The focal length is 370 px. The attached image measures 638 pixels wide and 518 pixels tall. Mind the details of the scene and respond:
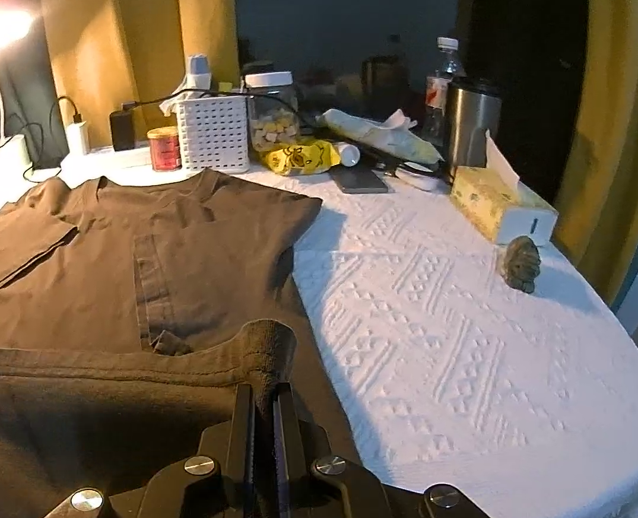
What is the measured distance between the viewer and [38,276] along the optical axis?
27.1cm

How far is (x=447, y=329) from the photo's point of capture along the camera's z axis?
0.267m

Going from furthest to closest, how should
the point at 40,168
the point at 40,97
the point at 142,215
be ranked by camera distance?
the point at 40,168, the point at 40,97, the point at 142,215

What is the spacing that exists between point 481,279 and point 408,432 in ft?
0.624

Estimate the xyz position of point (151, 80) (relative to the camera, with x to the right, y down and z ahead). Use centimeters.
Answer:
(-26.8, -31.1, 51.5)

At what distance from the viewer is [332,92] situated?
2.526ft

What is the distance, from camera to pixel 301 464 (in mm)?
75

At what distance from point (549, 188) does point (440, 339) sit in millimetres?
717

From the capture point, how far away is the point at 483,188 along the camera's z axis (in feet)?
1.320

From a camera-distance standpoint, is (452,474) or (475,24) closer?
(452,474)

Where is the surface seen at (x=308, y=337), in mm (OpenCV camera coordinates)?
(-7, 52, 240)

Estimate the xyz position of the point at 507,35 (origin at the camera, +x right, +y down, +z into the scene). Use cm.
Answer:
(50.9, -58.1, 72.2)

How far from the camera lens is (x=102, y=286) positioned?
0.271 m

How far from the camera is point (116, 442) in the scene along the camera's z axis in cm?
13.7

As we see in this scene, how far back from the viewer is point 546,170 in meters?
0.757

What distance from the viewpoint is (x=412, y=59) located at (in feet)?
2.538

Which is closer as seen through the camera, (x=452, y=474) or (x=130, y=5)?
(x=452, y=474)

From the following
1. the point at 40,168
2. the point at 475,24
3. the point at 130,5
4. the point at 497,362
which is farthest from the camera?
the point at 475,24

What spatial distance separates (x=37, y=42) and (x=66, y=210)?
347 millimetres

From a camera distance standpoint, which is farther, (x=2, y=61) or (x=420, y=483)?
(x=2, y=61)

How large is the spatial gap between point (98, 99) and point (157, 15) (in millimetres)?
176

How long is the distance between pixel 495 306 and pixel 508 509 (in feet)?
0.595

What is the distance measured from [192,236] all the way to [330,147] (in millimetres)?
257
